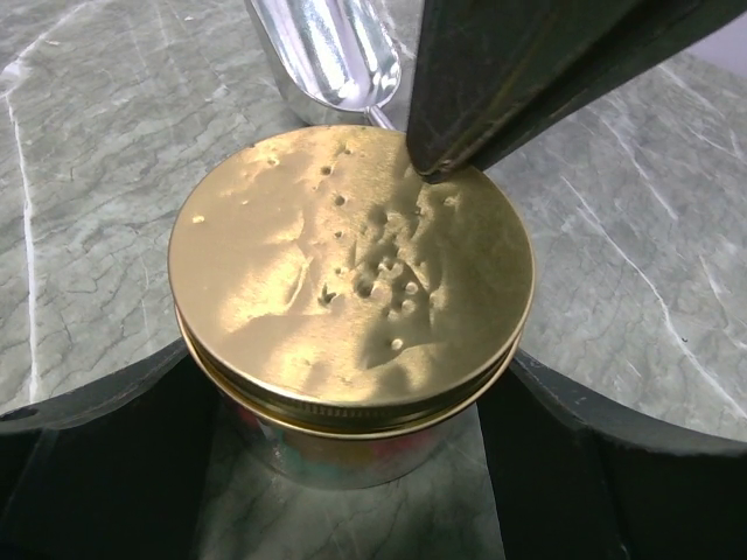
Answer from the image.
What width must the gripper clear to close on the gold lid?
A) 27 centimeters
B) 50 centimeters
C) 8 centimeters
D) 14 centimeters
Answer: C) 8 centimeters
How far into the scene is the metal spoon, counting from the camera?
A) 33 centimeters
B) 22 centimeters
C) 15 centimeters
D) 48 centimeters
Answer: B) 22 centimeters
